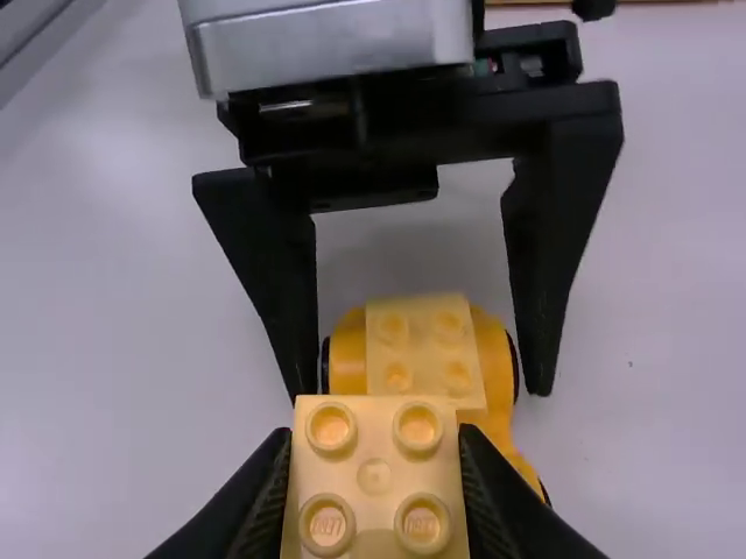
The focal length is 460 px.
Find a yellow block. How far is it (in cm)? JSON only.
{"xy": [374, 489], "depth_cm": 8.3}
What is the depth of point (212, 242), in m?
0.217
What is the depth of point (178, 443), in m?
0.158
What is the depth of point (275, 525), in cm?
8.0
